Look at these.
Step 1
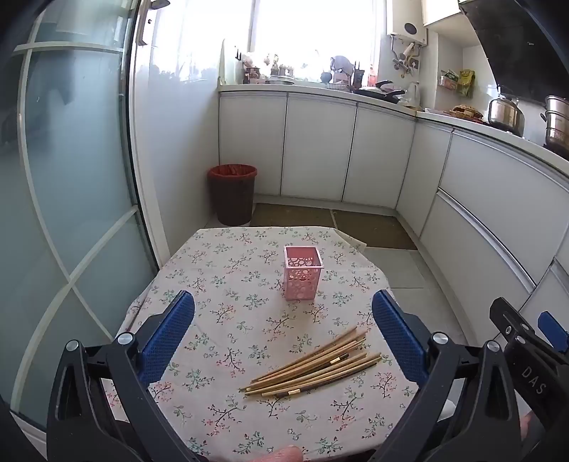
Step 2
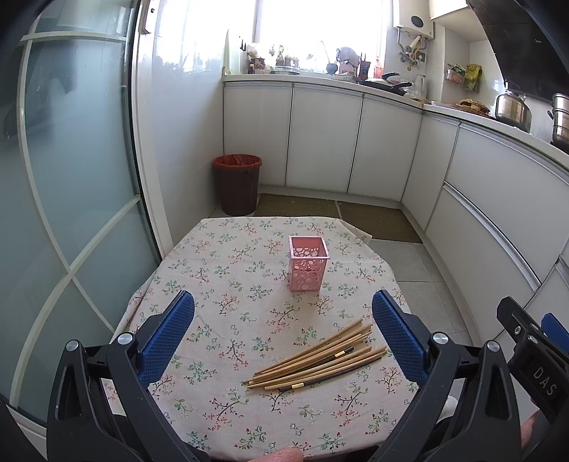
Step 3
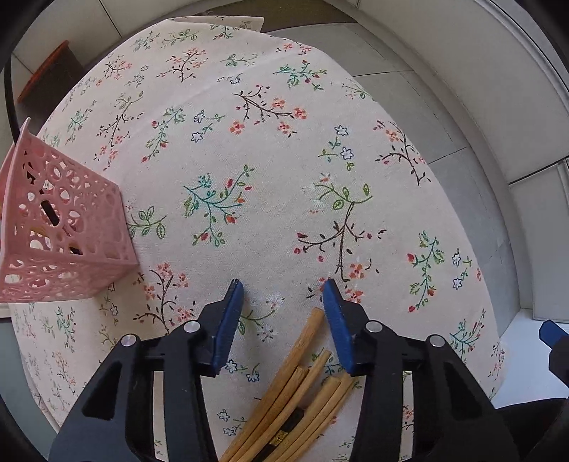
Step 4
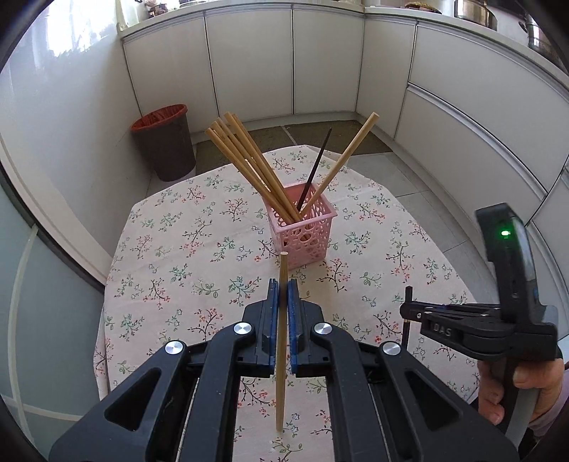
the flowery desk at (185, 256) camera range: 34.6 centimeters
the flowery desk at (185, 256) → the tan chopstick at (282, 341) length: 28.4 centimeters
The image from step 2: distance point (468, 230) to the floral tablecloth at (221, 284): 95.2 centimeters
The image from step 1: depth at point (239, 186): 108.8 centimeters
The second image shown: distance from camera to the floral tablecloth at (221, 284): 47.6 centimeters
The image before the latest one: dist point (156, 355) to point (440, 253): 17.4 centimeters
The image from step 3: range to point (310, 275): 12.5 centimeters
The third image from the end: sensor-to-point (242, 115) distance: 113.6 centimeters
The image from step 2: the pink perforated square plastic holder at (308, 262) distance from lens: 42.9 centimeters
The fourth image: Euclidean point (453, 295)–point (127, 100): 126.5 centimeters
